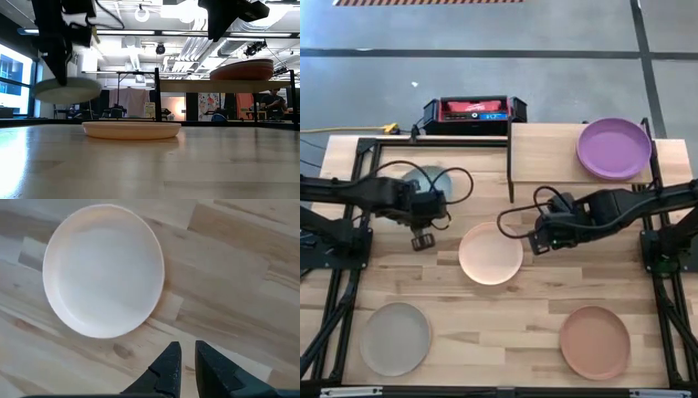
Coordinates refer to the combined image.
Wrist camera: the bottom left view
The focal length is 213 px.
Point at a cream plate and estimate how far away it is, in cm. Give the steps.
Location: (104, 270)
Edges: (42, 271), (164, 271)
Span in the image = 164 - 42 = 122 px
Actual span ≈ 18.5 cm
Depth = focal length × actual span / span in the image = 213 × 18.5 / 122 = 32.3 cm
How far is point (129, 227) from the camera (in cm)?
30.7
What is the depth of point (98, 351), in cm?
33.0
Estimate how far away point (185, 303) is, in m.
0.299
